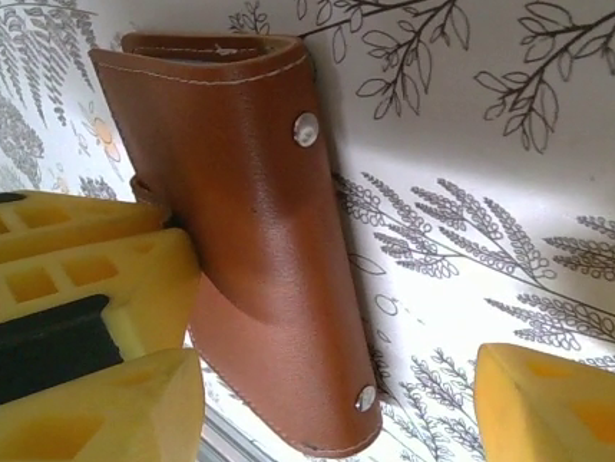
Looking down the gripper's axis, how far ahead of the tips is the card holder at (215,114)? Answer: Looks like 3.0 centimetres.
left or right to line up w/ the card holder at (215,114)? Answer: Left, no doubt.
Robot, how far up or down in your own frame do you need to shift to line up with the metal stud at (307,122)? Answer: Go 3.2 centimetres up.
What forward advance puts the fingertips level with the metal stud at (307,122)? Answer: Around 3.1 centimetres to go.
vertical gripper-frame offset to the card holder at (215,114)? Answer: I'd say 3.4 centimetres up.
